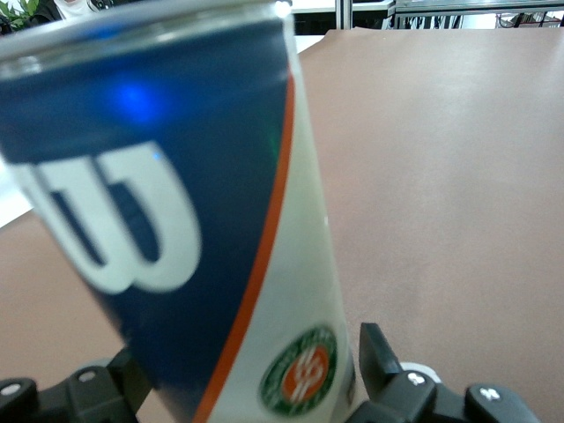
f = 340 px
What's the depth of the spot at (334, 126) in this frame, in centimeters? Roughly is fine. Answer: Around 53 cm.
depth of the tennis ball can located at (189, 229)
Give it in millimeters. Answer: 82 mm from the camera.
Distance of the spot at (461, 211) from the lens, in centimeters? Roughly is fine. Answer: Around 34 cm.
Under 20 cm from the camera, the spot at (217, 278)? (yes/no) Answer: Yes
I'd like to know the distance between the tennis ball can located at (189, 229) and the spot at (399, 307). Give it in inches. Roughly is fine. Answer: Roughly 9 in.
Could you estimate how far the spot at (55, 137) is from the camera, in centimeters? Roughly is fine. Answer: I'd say 7 cm.
